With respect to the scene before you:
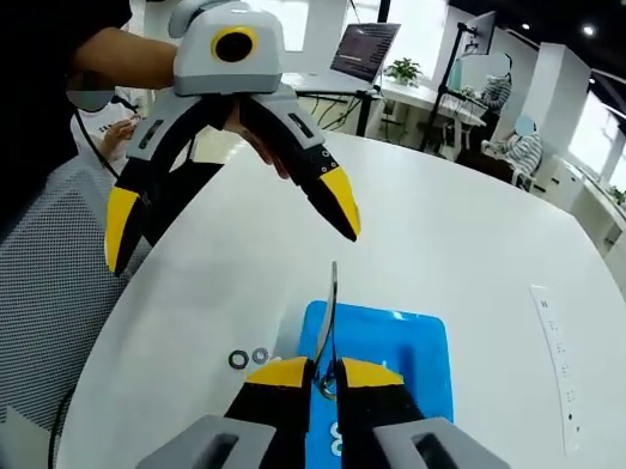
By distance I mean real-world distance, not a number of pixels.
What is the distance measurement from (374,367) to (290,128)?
6.06 inches

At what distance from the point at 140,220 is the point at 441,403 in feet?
0.801

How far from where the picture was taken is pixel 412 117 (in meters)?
2.520

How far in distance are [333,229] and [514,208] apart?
0.515 meters

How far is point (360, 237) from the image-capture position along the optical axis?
0.343 meters

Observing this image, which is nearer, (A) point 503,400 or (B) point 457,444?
(B) point 457,444

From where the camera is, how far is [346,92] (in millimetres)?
648

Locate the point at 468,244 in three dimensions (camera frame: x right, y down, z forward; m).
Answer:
(0.256, 0.014, 0.362)

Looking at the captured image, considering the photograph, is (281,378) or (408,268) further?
(408,268)

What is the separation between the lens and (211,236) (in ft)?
1.026

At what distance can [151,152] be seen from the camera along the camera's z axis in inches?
4.92

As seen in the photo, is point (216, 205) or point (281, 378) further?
point (216, 205)

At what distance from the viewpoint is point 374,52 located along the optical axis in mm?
620

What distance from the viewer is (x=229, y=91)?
0.150m

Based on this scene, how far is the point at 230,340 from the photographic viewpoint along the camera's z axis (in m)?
0.214

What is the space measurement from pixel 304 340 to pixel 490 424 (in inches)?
8.58

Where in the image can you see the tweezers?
(328, 314)

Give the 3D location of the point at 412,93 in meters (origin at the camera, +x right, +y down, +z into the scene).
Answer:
(0.852, -1.255, 1.860)
